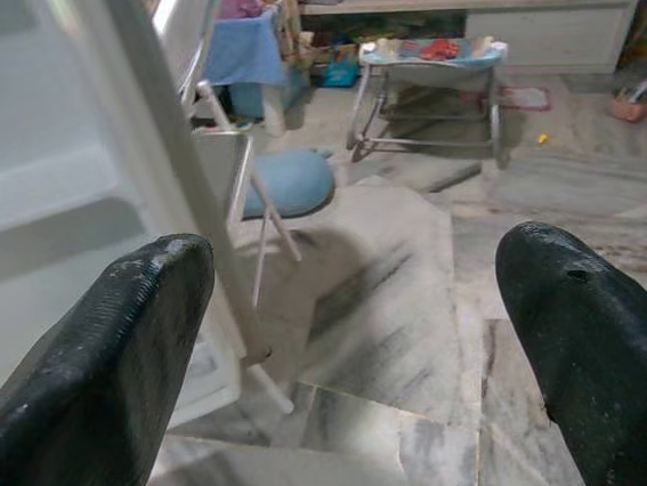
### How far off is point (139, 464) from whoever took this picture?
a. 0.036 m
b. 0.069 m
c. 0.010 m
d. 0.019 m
b

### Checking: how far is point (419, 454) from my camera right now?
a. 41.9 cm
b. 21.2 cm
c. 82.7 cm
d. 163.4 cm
c

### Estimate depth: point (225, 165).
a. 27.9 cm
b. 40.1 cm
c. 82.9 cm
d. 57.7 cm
c

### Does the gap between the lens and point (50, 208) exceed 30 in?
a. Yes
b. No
b

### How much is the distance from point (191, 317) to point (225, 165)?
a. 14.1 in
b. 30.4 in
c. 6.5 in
b

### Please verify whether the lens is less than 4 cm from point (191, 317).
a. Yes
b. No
b

